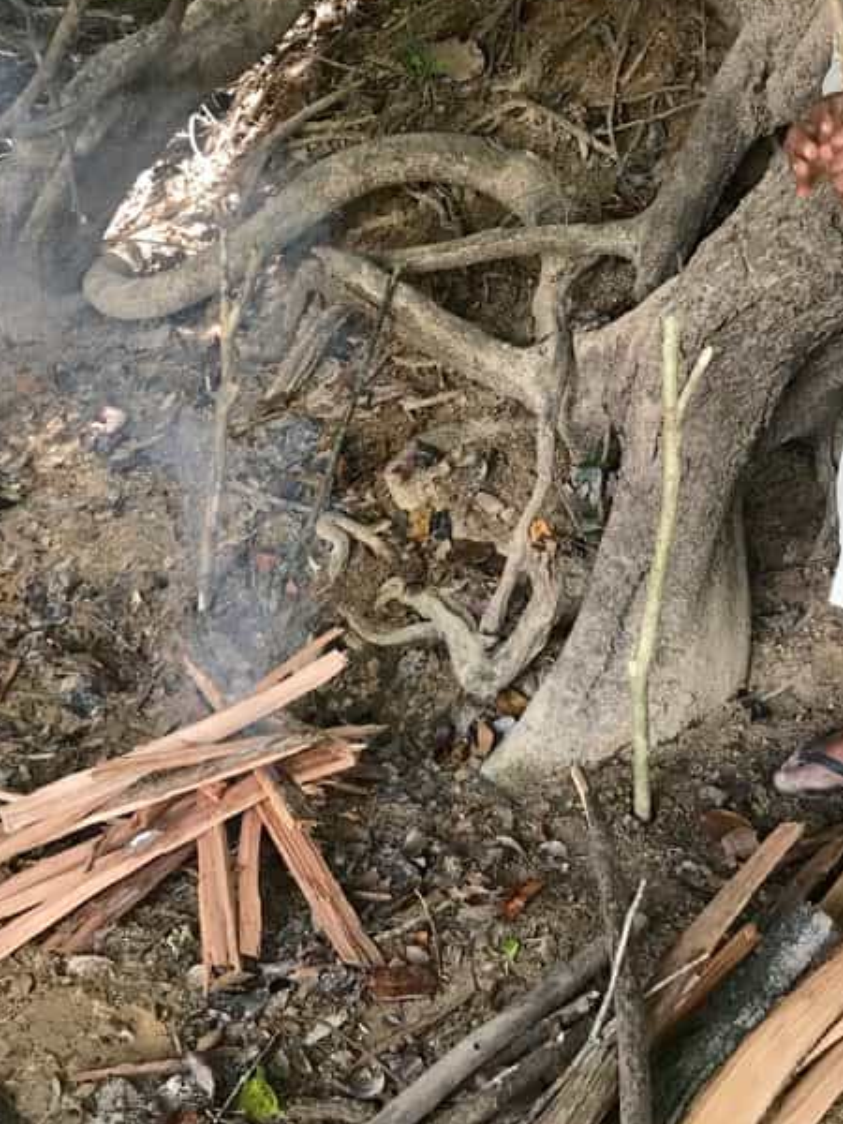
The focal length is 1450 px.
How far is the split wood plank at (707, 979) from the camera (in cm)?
276.0
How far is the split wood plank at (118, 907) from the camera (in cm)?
311.5
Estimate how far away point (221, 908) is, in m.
3.059
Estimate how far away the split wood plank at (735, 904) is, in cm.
291.4
